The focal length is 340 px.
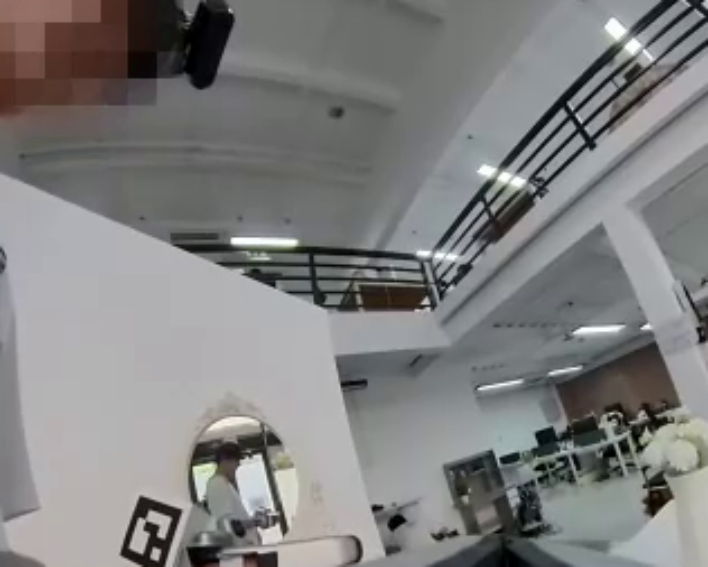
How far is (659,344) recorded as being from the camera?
1462mm

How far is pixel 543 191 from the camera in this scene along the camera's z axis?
288.9 cm

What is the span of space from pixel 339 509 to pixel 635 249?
7.526 ft

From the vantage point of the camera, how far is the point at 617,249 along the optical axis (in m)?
1.83

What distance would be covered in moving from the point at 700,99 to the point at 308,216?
6.17 meters

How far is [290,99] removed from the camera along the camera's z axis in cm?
486.1

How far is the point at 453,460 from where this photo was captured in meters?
4.04

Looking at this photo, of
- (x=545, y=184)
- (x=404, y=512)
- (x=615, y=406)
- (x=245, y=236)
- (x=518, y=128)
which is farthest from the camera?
(x=245, y=236)

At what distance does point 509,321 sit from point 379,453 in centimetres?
230.1

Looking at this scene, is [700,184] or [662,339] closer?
[662,339]

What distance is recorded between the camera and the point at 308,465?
4.684 feet

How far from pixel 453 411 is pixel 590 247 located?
3164mm

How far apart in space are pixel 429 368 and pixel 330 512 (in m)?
3.58

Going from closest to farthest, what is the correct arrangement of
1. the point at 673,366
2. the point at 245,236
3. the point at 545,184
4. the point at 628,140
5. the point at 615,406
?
1. the point at 673,366
2. the point at 628,140
3. the point at 545,184
4. the point at 615,406
5. the point at 245,236

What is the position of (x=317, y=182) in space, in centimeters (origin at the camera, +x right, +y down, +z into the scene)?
(-66.3, -170.4, 620.0)

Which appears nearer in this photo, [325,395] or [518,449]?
[325,395]

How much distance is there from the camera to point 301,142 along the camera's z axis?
548.4cm

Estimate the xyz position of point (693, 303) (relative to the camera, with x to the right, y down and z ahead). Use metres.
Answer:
(1.927, -0.008, 1.333)

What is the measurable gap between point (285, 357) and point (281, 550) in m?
1.52

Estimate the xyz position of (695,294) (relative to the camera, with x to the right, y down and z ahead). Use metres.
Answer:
(2.033, -0.069, 1.398)

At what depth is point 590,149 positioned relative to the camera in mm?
2230

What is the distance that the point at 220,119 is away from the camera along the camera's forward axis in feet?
16.30

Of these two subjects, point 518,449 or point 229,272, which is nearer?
point 229,272
